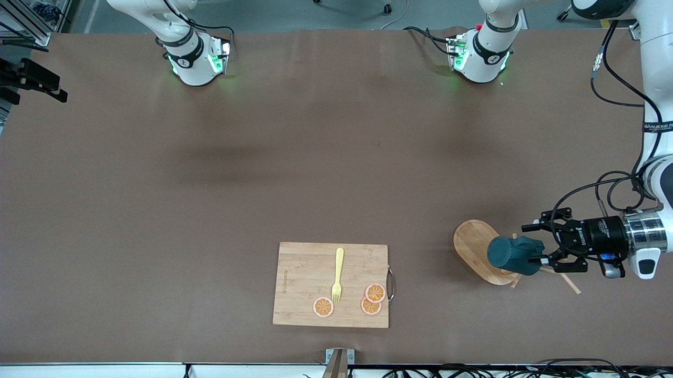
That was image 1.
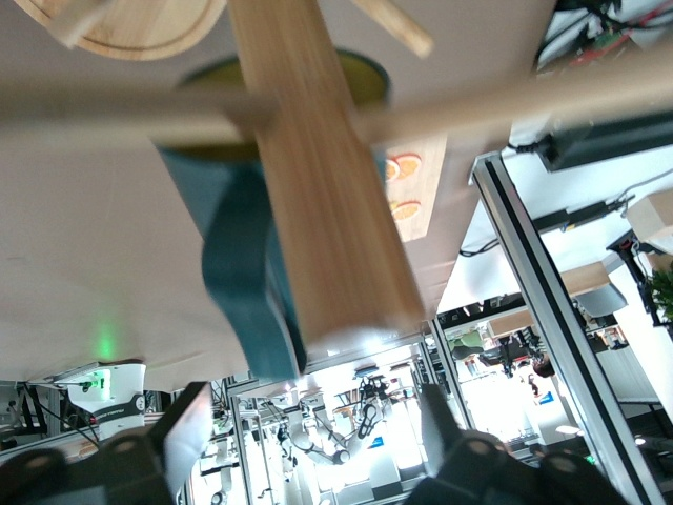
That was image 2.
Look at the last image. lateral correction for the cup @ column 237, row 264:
left
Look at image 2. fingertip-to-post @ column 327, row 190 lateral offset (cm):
0.8 right
